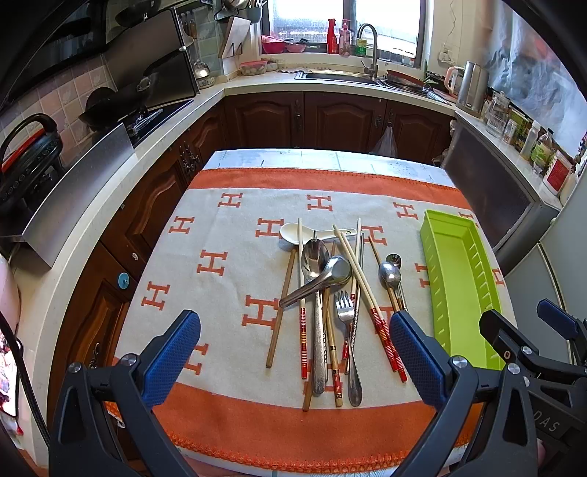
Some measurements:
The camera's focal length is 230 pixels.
<question>Which is farther out, the surface at (x=108, y=178) or the surface at (x=393, y=408)? Reply in plain English.</question>
<answer>The surface at (x=108, y=178) sits farther back.</answer>
<question>What's the depth of the surface at (x=230, y=91) in this frame? Reply in plain English.</question>
<answer>Looks like 78.5 cm.</answer>
<question>From this vantage point, how far off is the surface at (x=296, y=157)? Reply in plain English.</question>
<answer>The depth is 53.2 cm.</answer>
<question>Distance of the surface at (x=424, y=147) from the lens? Reply in plain English.</question>
<answer>Looks like 91.4 cm.</answer>
<question>is the surface at (x=170, y=425) behind the surface at (x=221, y=164) depth-wise</question>
<answer>No</answer>
